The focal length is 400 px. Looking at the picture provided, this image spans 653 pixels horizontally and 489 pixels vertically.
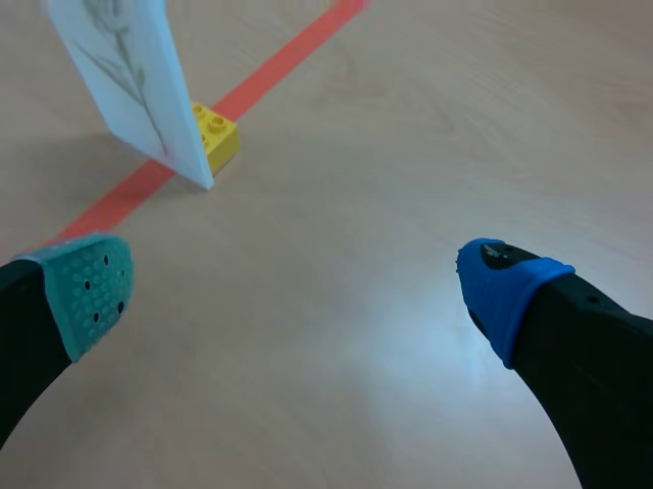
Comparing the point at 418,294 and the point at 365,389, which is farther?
the point at 418,294

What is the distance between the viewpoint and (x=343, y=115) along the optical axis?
269 millimetres

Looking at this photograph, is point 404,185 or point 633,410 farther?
point 404,185

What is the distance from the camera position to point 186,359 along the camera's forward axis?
0.20 m

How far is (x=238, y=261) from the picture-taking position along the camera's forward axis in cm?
22.0

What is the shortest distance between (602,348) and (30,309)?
0.359 ft

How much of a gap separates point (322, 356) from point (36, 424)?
135 mm

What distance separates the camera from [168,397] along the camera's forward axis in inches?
7.40

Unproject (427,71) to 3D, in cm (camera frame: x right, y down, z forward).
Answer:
(6.9, -12.6, 29.2)

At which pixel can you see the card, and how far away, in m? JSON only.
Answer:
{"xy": [128, 71], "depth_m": 0.181}

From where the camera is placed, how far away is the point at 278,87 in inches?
10.87

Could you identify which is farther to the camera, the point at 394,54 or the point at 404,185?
the point at 394,54

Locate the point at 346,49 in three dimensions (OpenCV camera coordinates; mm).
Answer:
(10, -145, 297)

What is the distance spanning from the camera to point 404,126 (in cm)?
26.8

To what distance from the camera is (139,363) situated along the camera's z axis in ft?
0.64

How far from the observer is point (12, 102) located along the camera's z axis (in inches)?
10.12

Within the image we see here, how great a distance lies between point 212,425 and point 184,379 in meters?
0.03

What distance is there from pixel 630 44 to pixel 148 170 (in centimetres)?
38.2
